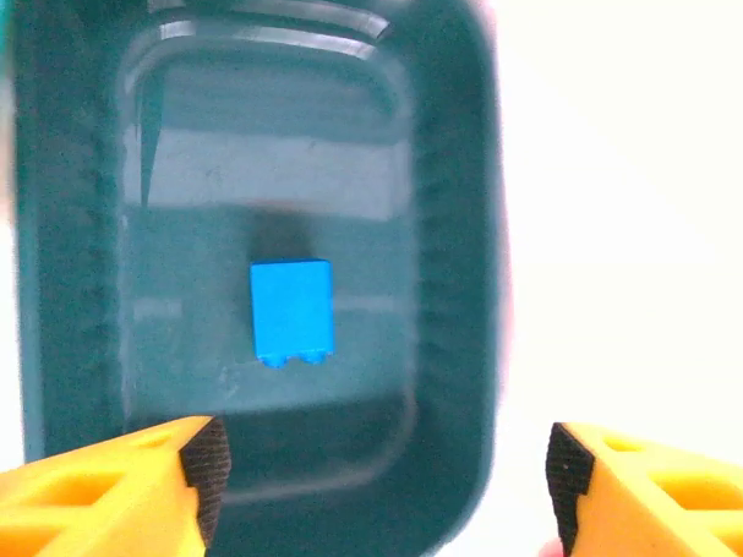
Prompt: From the tips of the fingers, how far forward along the approach axis is the blue lego at (289, 290)?
Response: 4 inches along the approach axis.

Prompt: Within 0.8 inches, is the end effector aimed at the blue lego at (289, 290)? Yes or no?
Response: no

